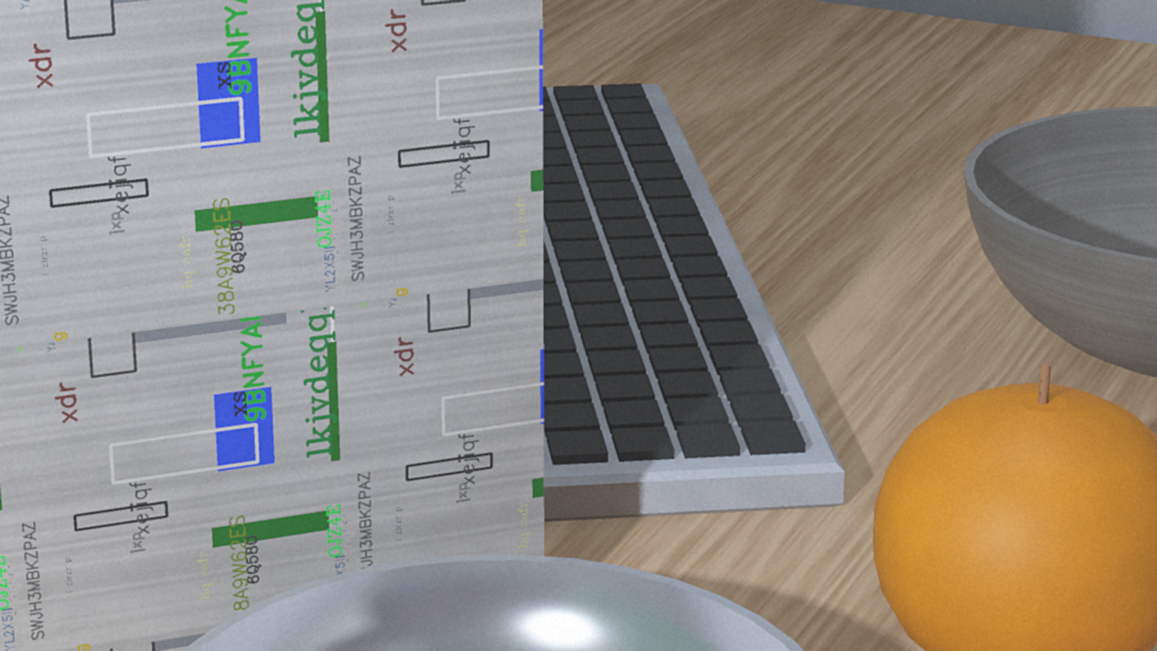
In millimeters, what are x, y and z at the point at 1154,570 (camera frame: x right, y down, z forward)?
(138, 59, 672)

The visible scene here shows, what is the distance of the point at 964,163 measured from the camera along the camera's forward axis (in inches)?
42.38

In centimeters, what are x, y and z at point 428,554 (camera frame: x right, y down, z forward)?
(-3.8, 5.9, 71.6)

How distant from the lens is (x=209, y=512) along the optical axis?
690 millimetres

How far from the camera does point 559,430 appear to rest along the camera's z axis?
2.665 feet

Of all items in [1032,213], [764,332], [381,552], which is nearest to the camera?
[381,552]

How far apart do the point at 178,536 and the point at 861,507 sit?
8.35 inches

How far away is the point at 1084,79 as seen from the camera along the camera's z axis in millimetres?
1175

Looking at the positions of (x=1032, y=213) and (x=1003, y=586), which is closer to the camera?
(x=1003, y=586)

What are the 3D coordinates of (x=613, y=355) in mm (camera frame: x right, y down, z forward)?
(11, 9, 860)

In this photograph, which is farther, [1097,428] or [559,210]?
[559,210]

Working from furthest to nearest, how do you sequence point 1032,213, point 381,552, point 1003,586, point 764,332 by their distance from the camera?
point 1032,213 → point 764,332 → point 381,552 → point 1003,586

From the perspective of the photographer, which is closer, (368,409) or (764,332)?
(368,409)

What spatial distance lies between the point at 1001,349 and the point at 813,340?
0.061 m

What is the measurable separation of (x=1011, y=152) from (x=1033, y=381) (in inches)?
3.65

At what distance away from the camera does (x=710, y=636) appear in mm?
664

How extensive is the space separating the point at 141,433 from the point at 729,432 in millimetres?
200

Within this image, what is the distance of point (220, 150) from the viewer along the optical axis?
25.85 inches

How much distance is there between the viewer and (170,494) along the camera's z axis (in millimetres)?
685

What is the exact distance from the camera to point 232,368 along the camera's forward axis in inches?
26.70

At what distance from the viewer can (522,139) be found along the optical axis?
0.682 m

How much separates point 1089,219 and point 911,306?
7.1 centimetres

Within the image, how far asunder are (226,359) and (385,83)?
77 mm
